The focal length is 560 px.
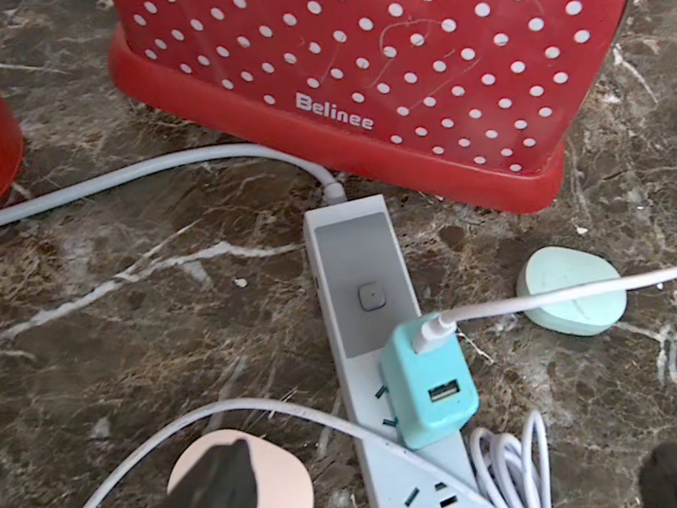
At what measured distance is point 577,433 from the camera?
0.970 ft

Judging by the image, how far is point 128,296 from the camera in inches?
12.43

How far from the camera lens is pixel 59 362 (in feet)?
0.992

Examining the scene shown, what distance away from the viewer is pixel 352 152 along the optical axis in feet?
1.047

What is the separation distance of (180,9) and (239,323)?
149mm

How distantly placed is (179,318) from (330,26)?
15.7cm

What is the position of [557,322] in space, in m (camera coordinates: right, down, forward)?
(0.120, 0.035, 0.300)

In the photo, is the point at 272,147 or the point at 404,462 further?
the point at 272,147

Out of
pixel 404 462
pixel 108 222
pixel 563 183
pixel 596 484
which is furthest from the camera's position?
pixel 563 183

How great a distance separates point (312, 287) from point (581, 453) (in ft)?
0.534

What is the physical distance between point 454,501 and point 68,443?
0.560ft

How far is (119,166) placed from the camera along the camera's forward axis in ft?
1.132

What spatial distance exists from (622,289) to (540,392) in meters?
0.070

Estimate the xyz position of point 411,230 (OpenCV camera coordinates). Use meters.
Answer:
(0.045, -0.014, 0.337)

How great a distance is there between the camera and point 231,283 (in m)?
0.320

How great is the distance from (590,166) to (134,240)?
285 mm

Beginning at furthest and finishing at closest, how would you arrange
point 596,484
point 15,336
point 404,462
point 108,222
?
point 108,222 > point 15,336 > point 596,484 > point 404,462

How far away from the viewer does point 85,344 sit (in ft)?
1.004

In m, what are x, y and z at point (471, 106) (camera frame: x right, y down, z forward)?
(0.066, -0.069, 0.267)

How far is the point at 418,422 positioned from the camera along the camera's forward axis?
0.224 m

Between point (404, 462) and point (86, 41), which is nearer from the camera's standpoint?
point (404, 462)

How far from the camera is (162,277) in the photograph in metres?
0.320

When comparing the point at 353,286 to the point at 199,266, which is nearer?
the point at 353,286
